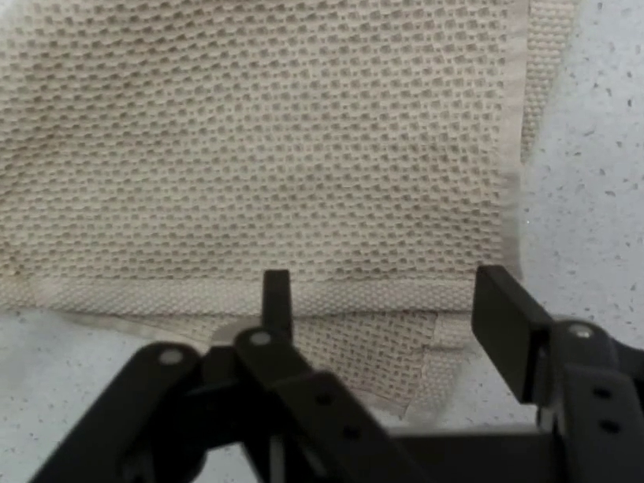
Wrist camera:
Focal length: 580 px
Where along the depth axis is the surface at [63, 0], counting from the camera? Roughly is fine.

roughly 20cm

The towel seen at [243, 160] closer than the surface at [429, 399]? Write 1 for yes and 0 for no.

1

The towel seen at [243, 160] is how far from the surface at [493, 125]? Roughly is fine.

roughly 10cm

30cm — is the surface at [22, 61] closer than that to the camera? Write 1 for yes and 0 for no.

1

